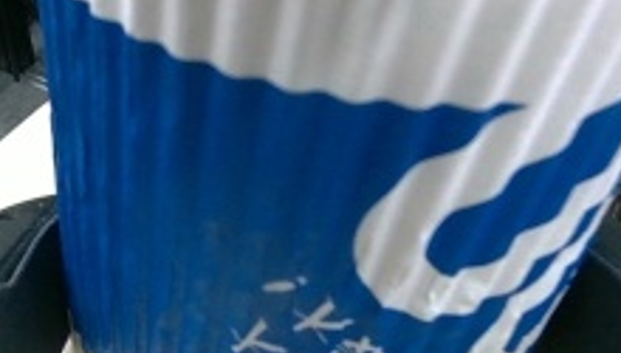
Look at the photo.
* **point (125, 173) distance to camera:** 5.4 centimetres.
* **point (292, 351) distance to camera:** 5.9 centimetres.
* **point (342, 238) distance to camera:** 5.1 centimetres.
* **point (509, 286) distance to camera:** 5.9 centimetres.
